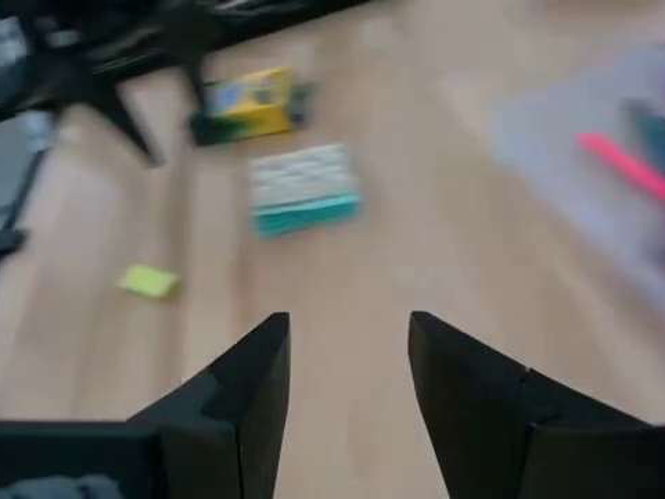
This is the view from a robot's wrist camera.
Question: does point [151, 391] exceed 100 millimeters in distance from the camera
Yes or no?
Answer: Yes.

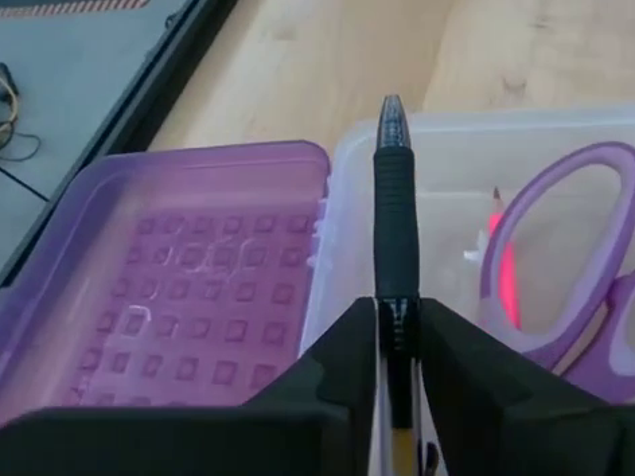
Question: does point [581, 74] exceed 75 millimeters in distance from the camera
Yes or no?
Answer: Yes.

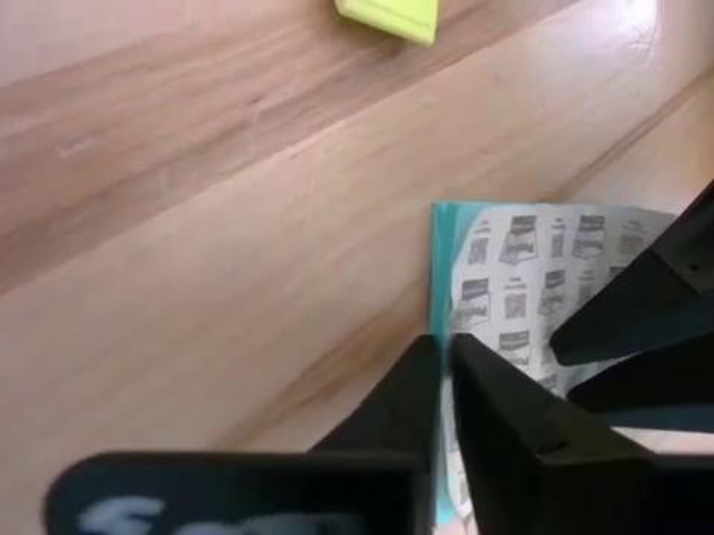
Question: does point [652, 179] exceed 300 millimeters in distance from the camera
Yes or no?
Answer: No.

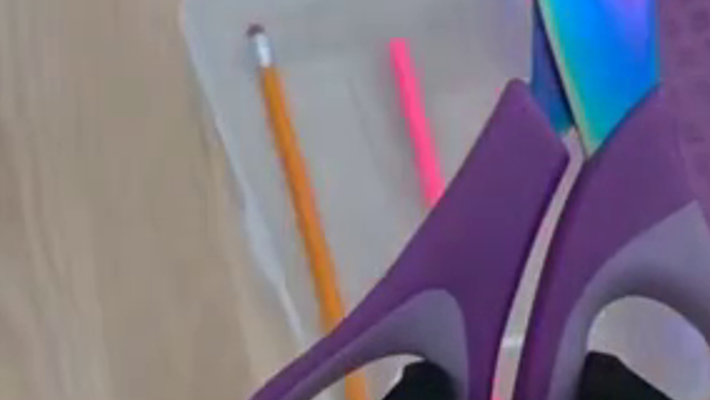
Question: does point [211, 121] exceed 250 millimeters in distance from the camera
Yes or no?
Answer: Yes.

